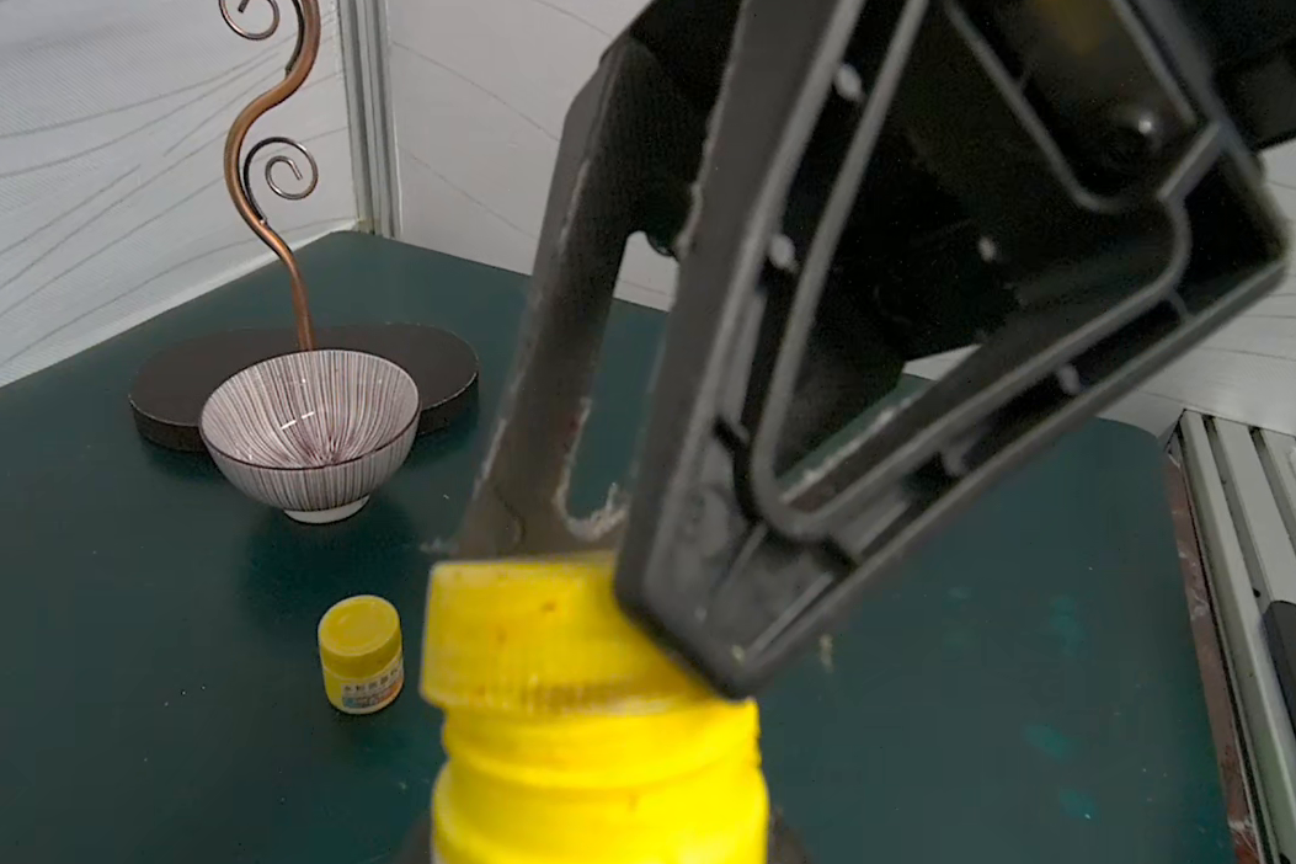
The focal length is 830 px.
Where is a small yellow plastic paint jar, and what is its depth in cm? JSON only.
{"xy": [597, 804], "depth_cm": 6.8}
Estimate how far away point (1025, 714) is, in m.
0.371
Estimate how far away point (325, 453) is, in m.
0.476
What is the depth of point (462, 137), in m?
0.763
